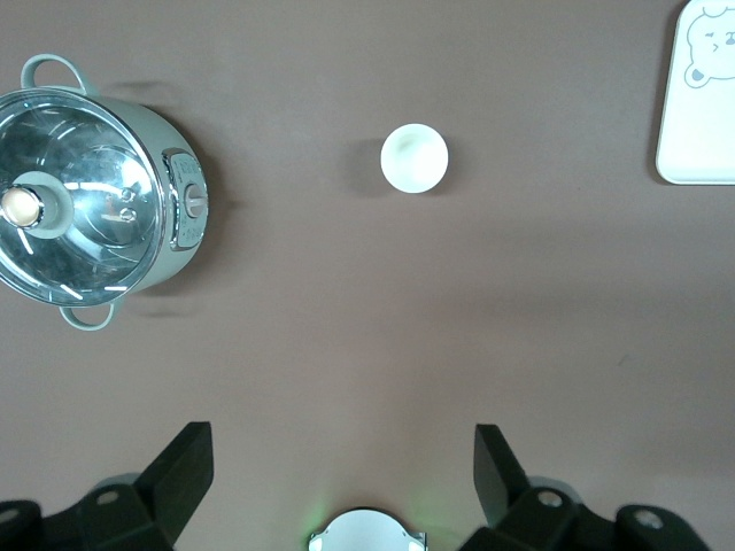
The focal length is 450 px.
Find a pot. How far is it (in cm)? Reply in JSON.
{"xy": [103, 188], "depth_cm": 54.3}
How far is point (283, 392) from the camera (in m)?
0.678
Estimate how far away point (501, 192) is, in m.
0.592
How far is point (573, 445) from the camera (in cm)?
67.1
